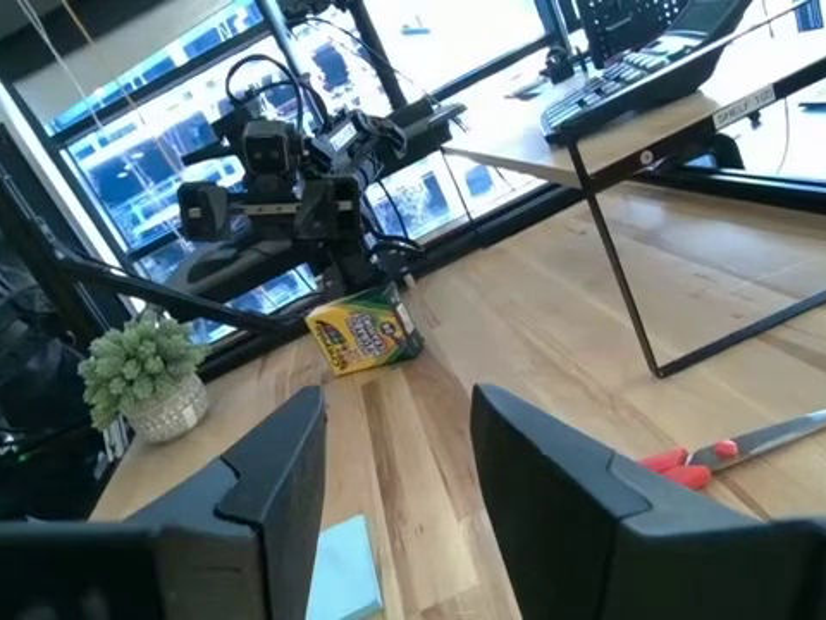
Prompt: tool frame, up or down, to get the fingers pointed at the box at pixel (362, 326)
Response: It's down in the gripper's frame.

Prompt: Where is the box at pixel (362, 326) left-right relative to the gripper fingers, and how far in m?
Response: 0.006 metres left, more or less.

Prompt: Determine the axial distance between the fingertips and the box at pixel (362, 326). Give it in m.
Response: Still 0.423 metres.

